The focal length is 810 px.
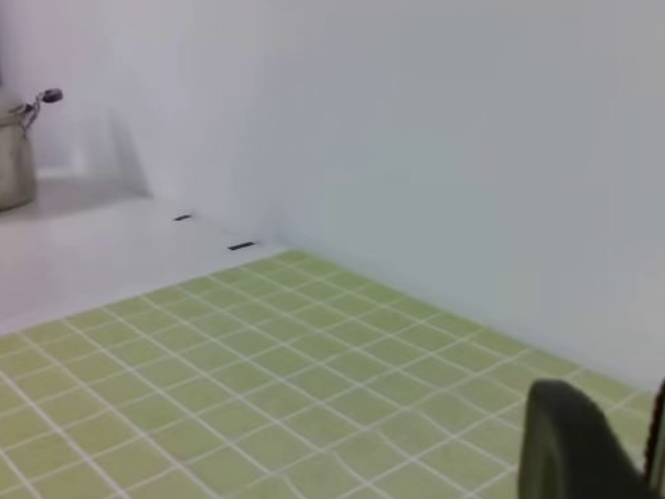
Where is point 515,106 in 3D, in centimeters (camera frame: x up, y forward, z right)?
(11.0, 63.6, 14.1)

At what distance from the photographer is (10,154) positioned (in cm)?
109.5

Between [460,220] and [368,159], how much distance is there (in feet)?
0.41

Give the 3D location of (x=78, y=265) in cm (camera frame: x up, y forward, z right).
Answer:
(-1.8, 88.7, -27.9)

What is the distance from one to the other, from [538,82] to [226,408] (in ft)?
1.09

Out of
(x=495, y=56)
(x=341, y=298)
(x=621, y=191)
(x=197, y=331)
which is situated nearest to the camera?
(x=621, y=191)

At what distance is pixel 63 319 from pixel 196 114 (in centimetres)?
37.2

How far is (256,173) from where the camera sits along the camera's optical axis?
936 mm

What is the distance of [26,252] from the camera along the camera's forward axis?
0.94 m

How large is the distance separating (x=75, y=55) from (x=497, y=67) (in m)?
0.81

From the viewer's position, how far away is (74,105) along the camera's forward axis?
129.2cm

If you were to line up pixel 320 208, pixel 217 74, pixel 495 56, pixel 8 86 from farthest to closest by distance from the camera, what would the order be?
pixel 8 86
pixel 217 74
pixel 320 208
pixel 495 56

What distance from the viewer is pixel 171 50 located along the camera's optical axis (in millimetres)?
1019

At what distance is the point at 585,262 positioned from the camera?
620 mm

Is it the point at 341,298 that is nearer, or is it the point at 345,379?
the point at 345,379

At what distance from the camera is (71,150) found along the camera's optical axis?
4.406 ft

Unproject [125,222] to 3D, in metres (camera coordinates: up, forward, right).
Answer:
(0.034, 1.037, -0.266)

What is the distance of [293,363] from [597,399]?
22.6 cm

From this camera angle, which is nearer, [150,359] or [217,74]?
[150,359]

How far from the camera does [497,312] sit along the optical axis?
2.288 feet

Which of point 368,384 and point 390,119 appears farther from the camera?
point 390,119

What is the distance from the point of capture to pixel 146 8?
1.04m

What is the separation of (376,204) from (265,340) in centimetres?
18.9
